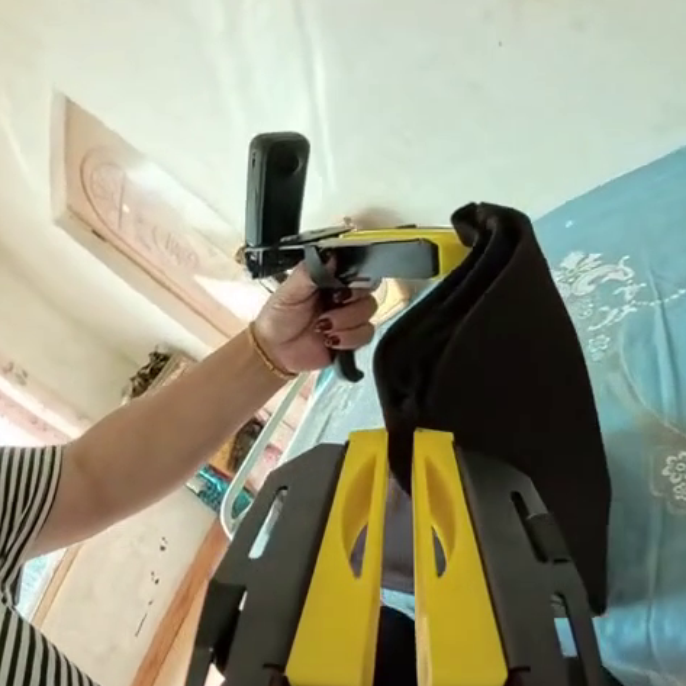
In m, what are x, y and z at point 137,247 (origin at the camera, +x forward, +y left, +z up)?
(2.683, 1.428, 0.714)

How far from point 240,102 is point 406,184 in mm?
731

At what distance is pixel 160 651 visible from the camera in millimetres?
2911

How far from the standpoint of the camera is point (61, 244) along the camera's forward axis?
2847 millimetres

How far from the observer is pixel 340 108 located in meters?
1.300

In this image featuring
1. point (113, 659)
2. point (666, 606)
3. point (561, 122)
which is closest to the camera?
point (666, 606)

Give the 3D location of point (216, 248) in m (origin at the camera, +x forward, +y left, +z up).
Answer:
(2.273, 0.712, 0.548)

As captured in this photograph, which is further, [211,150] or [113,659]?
[113,659]

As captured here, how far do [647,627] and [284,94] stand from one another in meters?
1.691

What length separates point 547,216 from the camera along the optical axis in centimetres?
115.3

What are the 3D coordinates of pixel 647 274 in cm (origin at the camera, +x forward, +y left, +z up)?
(64.8, -57.3, 16.4)

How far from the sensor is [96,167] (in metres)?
2.209

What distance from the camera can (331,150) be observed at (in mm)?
1446

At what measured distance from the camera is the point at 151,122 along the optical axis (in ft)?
5.668

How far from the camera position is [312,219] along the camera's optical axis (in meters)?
1.746

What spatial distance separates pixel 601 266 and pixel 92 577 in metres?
4.224

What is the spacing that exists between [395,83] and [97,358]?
362.4 cm

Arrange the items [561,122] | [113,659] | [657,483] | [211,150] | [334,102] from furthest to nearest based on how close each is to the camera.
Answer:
[113,659]
[211,150]
[334,102]
[561,122]
[657,483]

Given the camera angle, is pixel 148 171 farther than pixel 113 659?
No

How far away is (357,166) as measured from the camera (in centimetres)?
144.7

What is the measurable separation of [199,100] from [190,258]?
111.7cm

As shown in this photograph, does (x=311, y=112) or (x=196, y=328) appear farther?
(x=196, y=328)

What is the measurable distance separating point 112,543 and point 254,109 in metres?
3.589
